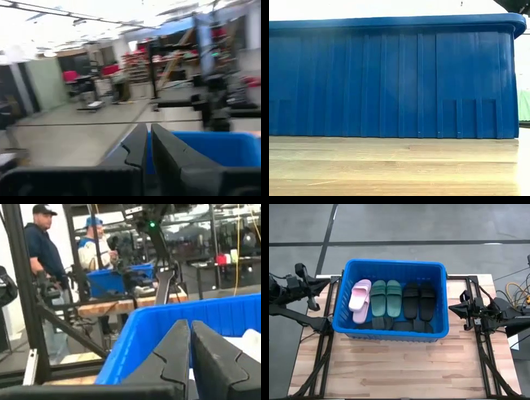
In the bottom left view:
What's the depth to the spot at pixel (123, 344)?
It's 0.412 m away.
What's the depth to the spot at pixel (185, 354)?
It's 0.072 m away.
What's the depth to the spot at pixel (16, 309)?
It's 4.398 m away.
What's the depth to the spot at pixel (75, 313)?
It's 1.915 m away.
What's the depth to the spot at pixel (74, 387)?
It's 0.038 m away.
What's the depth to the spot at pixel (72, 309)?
It's 1.962 m away.
